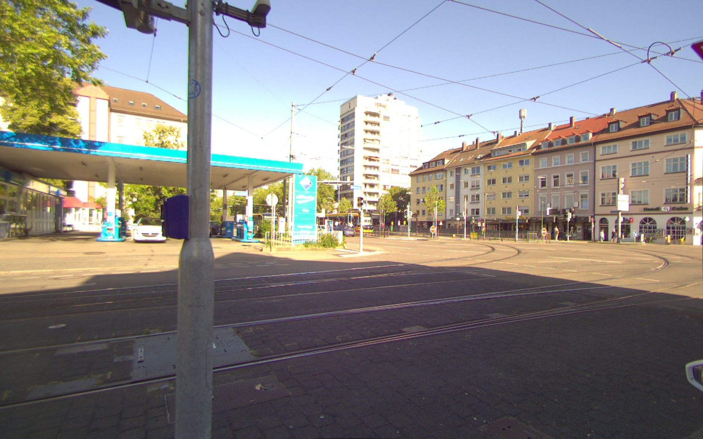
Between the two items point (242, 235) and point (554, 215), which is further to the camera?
point (554, 215)

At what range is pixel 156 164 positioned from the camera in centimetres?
2282

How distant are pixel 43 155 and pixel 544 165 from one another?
6514 centimetres

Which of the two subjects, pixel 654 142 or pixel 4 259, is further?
pixel 654 142

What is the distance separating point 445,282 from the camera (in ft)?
27.1

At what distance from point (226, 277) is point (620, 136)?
201 feet

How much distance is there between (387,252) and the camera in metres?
17.7

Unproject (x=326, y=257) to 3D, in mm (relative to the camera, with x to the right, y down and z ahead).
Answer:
(-1164, 1421, 15055)

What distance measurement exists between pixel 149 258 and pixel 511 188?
2570 inches

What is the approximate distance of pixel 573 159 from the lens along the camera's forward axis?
57.3 metres

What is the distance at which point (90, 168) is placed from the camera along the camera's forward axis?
25252mm

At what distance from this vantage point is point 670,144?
46.8 metres

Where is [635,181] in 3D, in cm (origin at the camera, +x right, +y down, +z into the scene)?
(3908, -540, 5006)

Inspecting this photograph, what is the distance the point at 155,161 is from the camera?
71.0 ft

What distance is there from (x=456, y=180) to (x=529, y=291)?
73874 mm

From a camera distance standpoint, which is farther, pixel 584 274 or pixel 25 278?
pixel 584 274

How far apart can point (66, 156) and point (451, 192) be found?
70.6 m

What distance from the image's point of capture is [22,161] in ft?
74.4

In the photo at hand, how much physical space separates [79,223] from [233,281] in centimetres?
4317

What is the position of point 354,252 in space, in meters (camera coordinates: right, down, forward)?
(0.00, 1.43, 17.66)

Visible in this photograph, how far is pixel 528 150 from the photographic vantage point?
63.4 m

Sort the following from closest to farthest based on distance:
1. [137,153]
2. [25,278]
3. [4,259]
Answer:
[25,278] → [4,259] → [137,153]

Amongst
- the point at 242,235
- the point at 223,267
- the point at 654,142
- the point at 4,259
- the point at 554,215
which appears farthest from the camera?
the point at 554,215
